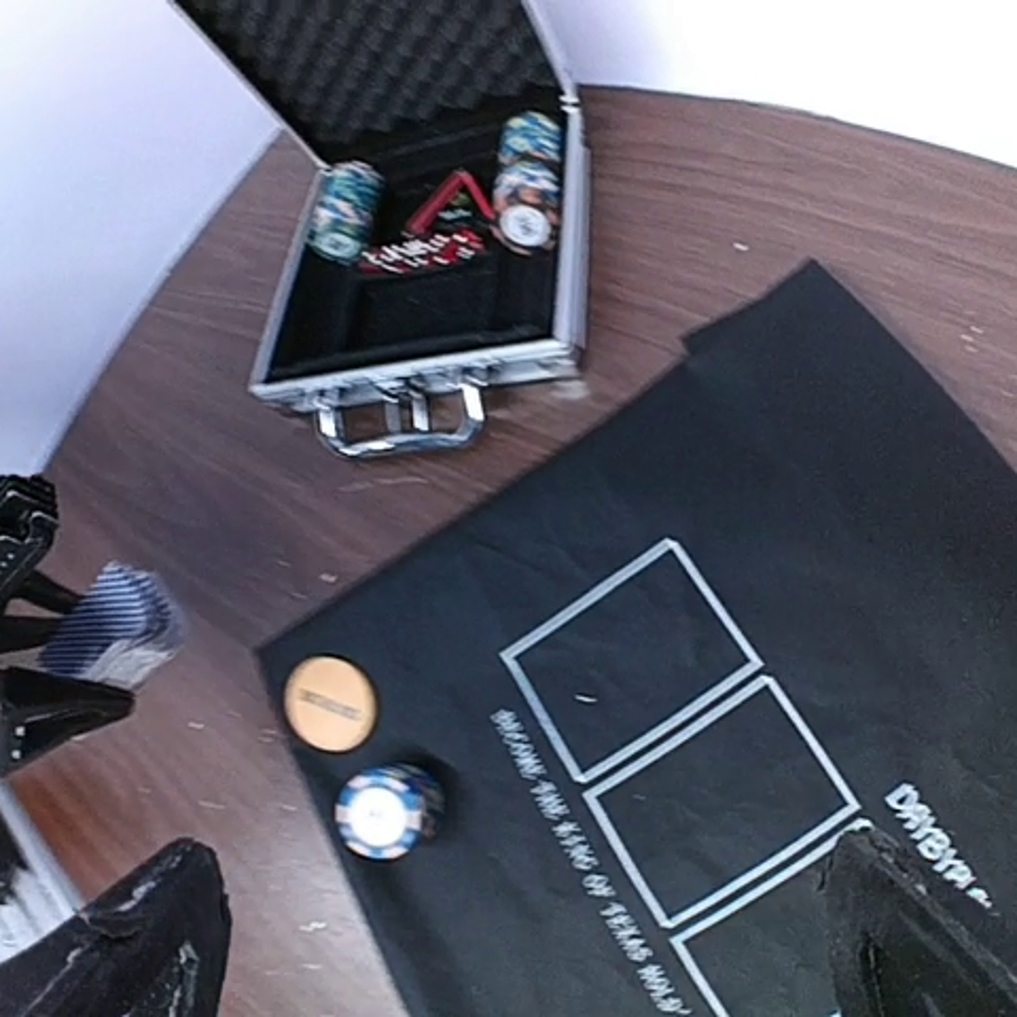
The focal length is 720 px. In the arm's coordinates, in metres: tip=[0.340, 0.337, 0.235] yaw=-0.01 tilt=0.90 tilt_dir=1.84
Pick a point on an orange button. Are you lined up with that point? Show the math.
Orange button: pixel (331, 702)
Going straight down, the gripper lands at: (698, 837)
Gap right in the picture ≈ -0.177 m
Gap up in the picture ≈ 0.071 m
Picture right, in the arm's axes = (cos(yaw), sin(yaw)) = (cos(-0.01), sin(-0.01)) = (1.000, -0.010)
Picture up, in the arm's axes = (-sin(yaw), cos(yaw)) = (0.010, 1.000)
Move = gap right × picture right + gap up × picture up = -0.177 × (1.000, -0.010) + 0.071 × (0.010, 1.000) = (-0.176, 0.073) m
New position = tip + move = (0.340, 0.337) + (-0.176, 0.073) = (0.164, 0.410) m
Length of the move = √((-0.176)² + 0.073²) = 0.191 m
Lined up (within 0.02 m)? 0.191 ≥ 0.02, so no
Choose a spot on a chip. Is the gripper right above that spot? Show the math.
Chip: pixel (388, 806)
Going straight down, the gripper lands at: (698, 837)
Gap right in the picture ≈ -0.134 m
Gap up in the picture ≈ 0.019 m
Picture right, in the arm's axes = (cos(yaw), sin(yaw)) = (cos(-0.01), sin(-0.01)) = (1.000, -0.010)
Picture up, in the arm's axes = (-sin(yaw), cos(yaw)) = (0.010, 1.000)
Move = gap right × picture right + gap up × picture up = -0.134 × (1.000, -0.010) + 0.019 × (0.010, 1.000) = (-0.134, 0.020) m
New position = tip + move = (0.340, 0.337) + (-0.134, 0.020) = (0.206, 0.357) m
Length of the move = √((-0.134)² + 0.020²) = 0.135 m
Lined up (within 0.02 m)? 0.135 ≥ 0.02, so no
